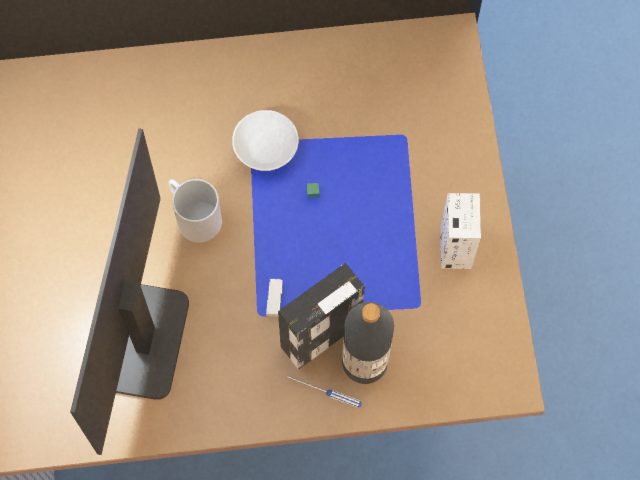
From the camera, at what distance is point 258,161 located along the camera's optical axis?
291.1cm

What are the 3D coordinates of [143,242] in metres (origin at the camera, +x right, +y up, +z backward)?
(-0.325, -0.005, -2.657)

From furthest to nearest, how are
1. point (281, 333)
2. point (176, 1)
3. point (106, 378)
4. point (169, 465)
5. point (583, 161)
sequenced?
1. point (583, 161)
2. point (169, 465)
3. point (176, 1)
4. point (281, 333)
5. point (106, 378)

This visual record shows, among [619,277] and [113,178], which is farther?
[619,277]

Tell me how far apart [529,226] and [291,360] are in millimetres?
1211

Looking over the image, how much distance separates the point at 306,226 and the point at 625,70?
144.7 cm

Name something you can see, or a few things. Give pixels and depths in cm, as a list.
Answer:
- bottle (367,342): 252.5 cm
- mug (196,209): 287.4 cm

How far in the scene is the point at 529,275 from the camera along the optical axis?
12.245ft

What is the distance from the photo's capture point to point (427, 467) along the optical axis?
355.3 cm

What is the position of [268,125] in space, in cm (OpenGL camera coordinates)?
(-10.5, 23.2, -293.0)

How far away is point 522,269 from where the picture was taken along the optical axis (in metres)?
3.74

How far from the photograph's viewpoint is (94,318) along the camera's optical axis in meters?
2.35

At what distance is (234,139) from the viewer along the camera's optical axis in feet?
9.48

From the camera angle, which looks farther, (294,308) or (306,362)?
(306,362)

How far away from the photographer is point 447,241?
270.2 centimetres

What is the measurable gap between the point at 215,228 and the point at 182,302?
15.9 centimetres

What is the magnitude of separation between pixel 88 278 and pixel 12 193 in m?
0.24

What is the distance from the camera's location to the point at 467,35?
3021 mm
